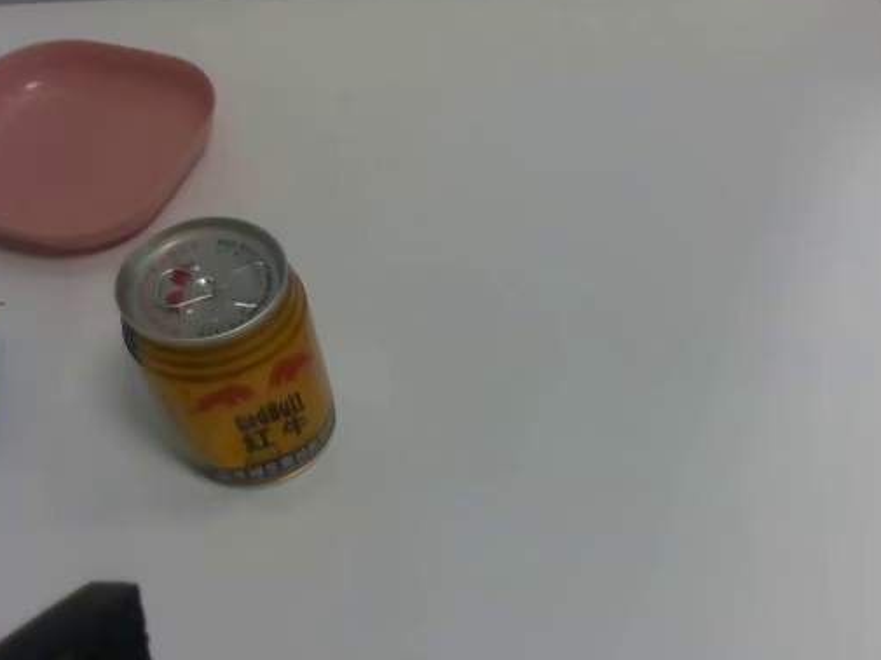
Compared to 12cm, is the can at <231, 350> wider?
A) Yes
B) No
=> B) No
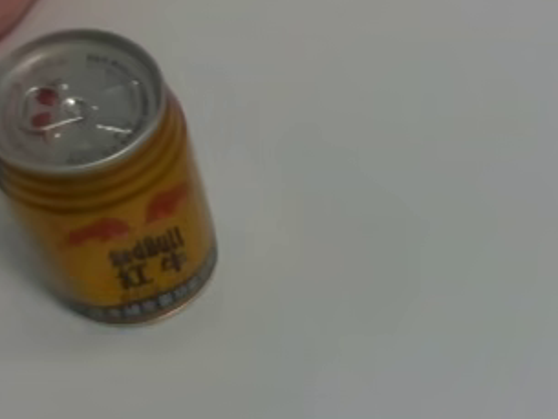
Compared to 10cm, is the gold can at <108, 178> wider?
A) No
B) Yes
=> A) No
